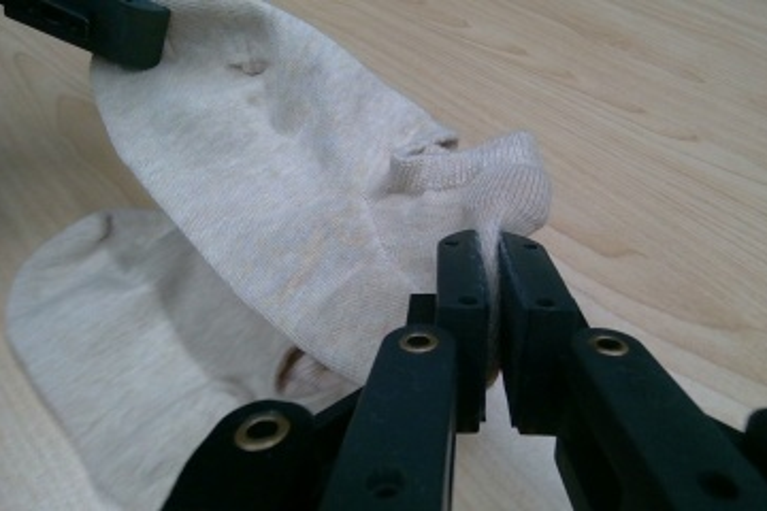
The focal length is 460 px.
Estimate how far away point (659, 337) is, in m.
0.177
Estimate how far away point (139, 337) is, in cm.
15.9
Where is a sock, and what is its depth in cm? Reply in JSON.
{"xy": [312, 182], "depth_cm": 13.3}
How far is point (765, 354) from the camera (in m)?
0.175
